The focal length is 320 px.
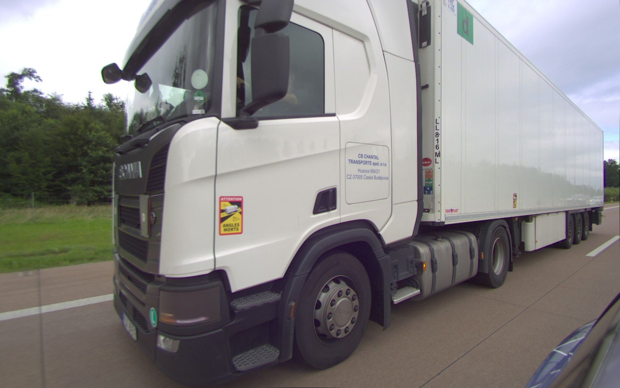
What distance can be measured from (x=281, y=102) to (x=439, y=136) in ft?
8.04

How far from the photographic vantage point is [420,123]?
361 cm

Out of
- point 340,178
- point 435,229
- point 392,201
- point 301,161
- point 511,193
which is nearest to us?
point 301,161

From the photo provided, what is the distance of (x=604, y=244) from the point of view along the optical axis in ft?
30.2

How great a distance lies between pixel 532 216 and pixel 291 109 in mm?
5888

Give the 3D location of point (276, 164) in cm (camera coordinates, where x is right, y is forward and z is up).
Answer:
(-23, 248, 19)

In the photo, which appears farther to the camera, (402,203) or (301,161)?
(402,203)

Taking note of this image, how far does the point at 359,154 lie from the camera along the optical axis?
9.74ft

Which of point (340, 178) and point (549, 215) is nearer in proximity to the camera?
point (340, 178)

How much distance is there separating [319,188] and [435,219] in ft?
6.85

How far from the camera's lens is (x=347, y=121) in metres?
2.78

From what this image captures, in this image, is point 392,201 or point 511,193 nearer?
point 392,201

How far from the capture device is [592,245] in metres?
9.01

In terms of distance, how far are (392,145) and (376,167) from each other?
334 millimetres

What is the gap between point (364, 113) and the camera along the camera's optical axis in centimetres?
301

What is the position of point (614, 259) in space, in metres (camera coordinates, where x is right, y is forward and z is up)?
(7.01, 7.27, -1.51)

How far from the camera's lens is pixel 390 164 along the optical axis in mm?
3244

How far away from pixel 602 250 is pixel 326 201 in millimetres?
9646

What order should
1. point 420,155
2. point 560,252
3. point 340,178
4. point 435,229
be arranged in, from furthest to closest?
1. point 560,252
2. point 435,229
3. point 420,155
4. point 340,178

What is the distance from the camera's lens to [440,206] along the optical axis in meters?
4.04

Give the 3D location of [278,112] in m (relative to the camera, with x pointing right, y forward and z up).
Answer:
(-0.22, 2.56, 0.60)

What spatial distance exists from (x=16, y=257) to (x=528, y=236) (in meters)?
10.5

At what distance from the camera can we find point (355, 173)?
2928 mm
